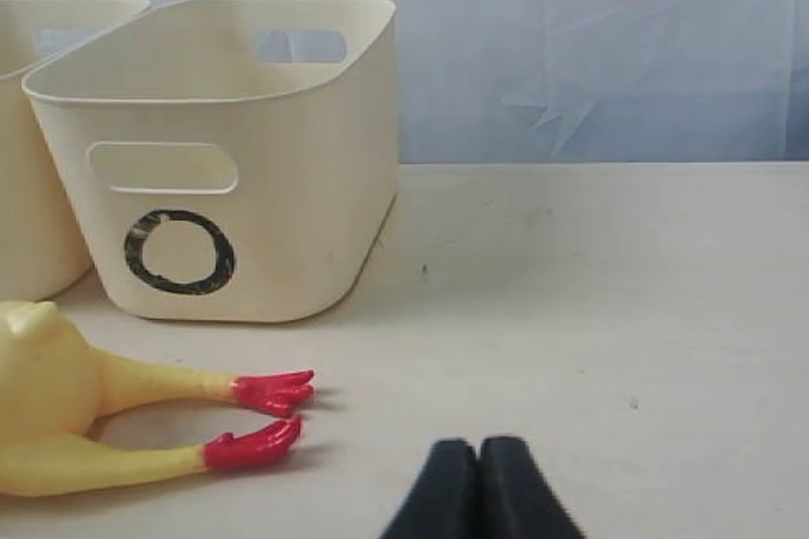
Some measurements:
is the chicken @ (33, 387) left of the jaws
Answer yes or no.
Yes
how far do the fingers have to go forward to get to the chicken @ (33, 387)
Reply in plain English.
Around 8.9 in to go.
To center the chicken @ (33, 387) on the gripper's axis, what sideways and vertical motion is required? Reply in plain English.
Move 7.6 in left and 3.9 in down.
